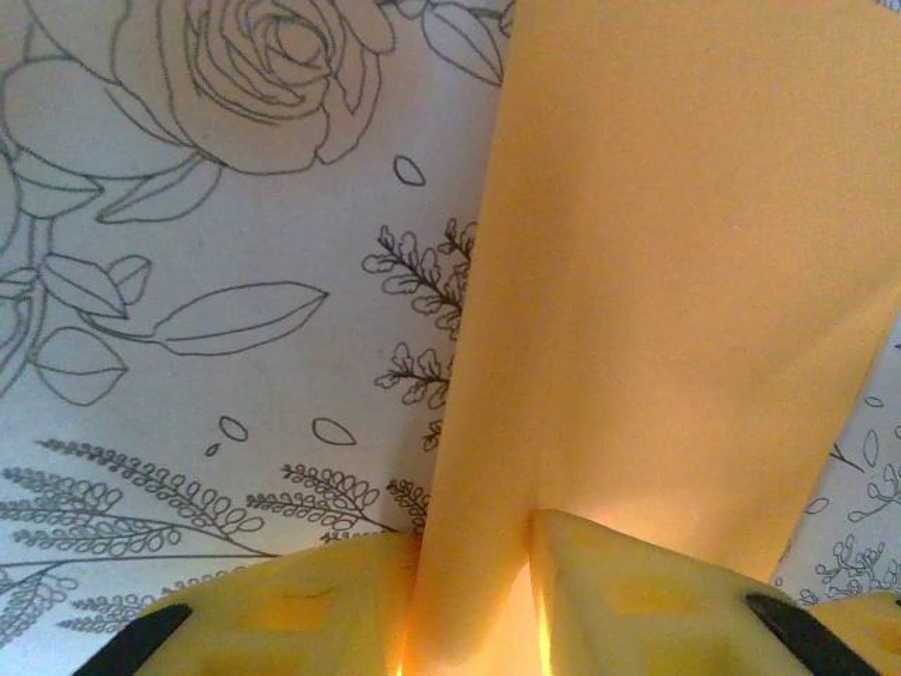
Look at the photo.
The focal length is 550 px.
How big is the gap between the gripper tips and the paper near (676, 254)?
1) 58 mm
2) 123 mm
1
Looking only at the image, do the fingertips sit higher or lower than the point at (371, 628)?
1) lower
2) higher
2
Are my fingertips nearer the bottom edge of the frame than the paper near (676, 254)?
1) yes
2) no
1
